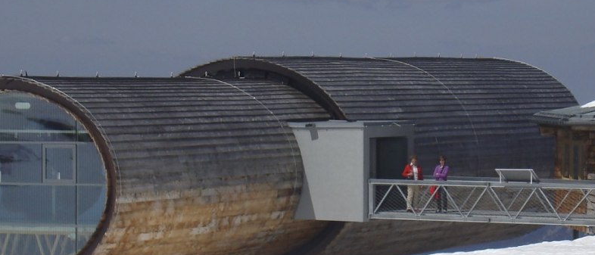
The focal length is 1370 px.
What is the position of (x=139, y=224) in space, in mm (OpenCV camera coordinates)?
(-3272, 2015, 28885)

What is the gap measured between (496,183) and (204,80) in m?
7.73

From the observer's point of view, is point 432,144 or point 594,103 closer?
point 432,144

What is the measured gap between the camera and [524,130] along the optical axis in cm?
3918

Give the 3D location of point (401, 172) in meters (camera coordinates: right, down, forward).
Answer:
(2.62, 1.15, 34.56)

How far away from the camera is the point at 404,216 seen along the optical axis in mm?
32412

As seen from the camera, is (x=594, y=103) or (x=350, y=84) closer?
(x=350, y=84)

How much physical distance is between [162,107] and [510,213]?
8.29 meters

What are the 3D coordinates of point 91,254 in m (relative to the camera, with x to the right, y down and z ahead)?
(-4.25, 2.63, 28.78)

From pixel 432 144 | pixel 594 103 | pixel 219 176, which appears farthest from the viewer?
pixel 594 103

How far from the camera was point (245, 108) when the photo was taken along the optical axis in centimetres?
3278

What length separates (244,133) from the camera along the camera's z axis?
31.8m

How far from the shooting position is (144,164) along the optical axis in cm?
2892

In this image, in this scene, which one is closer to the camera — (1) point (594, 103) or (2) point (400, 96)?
(2) point (400, 96)

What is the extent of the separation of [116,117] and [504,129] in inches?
518

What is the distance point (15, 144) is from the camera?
30988 millimetres

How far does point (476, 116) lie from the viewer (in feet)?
125

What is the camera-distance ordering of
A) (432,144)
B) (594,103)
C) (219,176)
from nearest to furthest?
(219,176) < (432,144) < (594,103)

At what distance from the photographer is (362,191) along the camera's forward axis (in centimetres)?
3226

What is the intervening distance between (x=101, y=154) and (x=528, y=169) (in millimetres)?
11260

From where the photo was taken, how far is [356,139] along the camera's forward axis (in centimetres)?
3232

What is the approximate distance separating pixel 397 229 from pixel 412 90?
480 centimetres

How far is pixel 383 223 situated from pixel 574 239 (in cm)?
483
